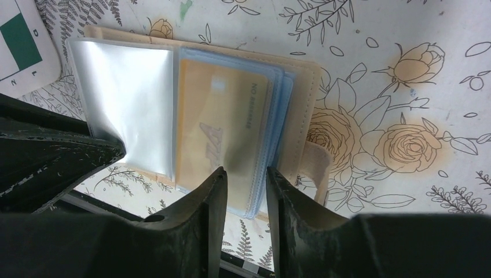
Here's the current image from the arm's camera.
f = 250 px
Q1. quick check: the yellow-tan card at [220, 128] left or right of the tool tip
A1. Measured against the claw, the yellow-tan card at [220, 128] lies left.

Q2. If I'm looking through this camera, how far away is the yellow-tan card at [220, 128]? Round it.
A2. The yellow-tan card at [220, 128] lies at roughly 15 cm from the camera.

